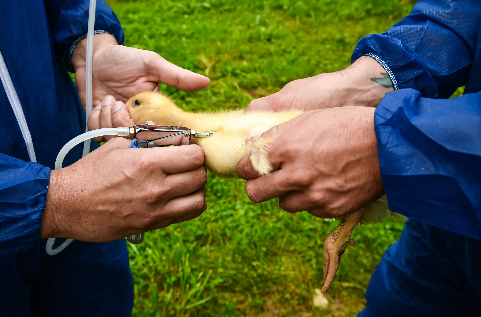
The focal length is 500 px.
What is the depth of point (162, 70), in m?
0.402
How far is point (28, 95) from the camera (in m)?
0.340
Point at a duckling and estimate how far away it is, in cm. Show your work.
Pixel: (237, 149)
Edges: (148, 91), (352, 228)
Size in pixels = √((352 - 148)² + (228 - 91)²) = 246 px
True size ≈ 17.7 cm
Depth = focal length · true size / size in pixels = 500 · 17.7 / 246 = 36.0 cm
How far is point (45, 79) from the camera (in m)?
0.357
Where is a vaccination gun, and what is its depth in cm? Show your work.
Pixel: (152, 144)
Edges: (127, 240), (165, 127)
Size in pixels = √((165 - 127)² + (240 - 127)²) = 119 px
True size ≈ 8.1 cm
Depth = focal length · true size / size in pixels = 500 · 8.1 / 119 = 34.0 cm
